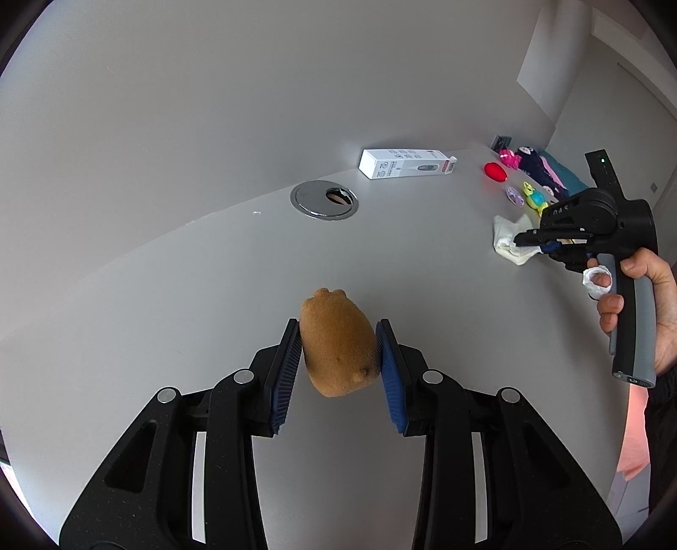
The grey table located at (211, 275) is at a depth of 17.4 cm.
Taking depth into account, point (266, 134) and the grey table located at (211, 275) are 12.7 cm apart.
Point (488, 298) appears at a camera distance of 21.0 cm.
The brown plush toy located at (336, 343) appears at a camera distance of 10.0 cm.
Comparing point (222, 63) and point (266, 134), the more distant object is point (266, 134).
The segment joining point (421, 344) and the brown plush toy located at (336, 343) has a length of 9.4 cm.
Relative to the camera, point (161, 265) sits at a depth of 16.9 cm.
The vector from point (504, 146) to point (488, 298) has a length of 73.5 cm.
